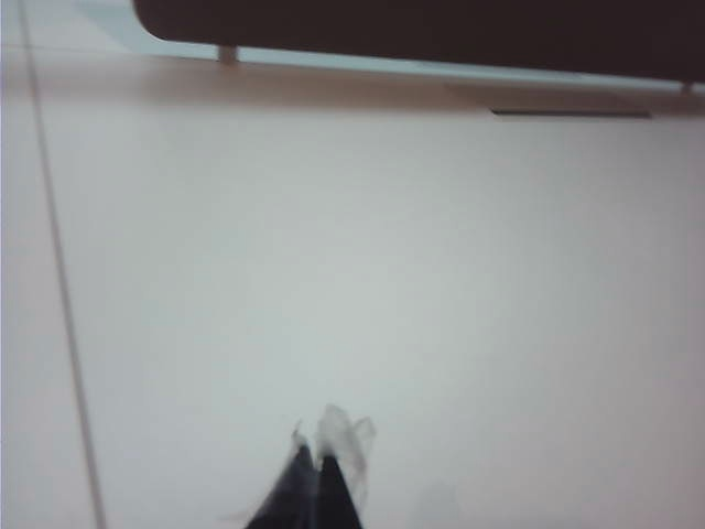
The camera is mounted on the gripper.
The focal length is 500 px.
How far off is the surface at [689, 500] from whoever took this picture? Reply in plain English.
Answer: The picture puts the surface at [689, 500] at a depth of 0.253m.
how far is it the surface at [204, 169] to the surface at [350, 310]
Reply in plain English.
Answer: Measured point to point, the surface at [204, 169] and the surface at [350, 310] are 0.182m apart.
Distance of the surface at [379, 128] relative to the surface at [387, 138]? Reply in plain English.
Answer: The distance from the surface at [387, 138] to the surface at [379, 128] is 0.022m.
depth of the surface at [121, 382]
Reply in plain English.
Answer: Seen from the camera, the surface at [121, 382] lies at a depth of 0.235m.
